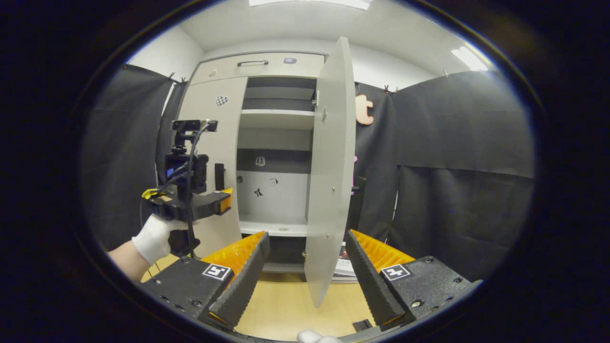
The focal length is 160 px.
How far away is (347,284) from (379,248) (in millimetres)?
503

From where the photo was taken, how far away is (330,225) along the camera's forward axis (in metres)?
0.186

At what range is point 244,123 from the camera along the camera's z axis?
0.403 meters

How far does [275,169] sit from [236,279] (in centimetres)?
50.3

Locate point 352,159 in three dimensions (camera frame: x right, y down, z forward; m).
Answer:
(0.048, -0.018, 0.149)

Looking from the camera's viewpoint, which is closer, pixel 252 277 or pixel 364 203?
pixel 252 277

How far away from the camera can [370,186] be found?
75.8 cm

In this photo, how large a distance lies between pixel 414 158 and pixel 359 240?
30.59 inches

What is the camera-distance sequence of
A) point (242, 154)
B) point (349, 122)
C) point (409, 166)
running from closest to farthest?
point (349, 122)
point (242, 154)
point (409, 166)

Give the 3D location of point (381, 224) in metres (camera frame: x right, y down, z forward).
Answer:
(0.453, 0.336, 0.794)

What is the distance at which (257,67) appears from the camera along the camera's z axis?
0.272m

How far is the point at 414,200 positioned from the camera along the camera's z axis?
2.181 ft

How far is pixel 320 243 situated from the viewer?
9.39 inches

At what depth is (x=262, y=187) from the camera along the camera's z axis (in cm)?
55.4

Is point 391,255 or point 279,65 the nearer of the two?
point 391,255

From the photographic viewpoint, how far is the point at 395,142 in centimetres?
75.5

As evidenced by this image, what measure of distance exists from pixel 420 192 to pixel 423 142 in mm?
298

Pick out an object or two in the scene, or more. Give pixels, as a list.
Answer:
- wooden floor (286,305)
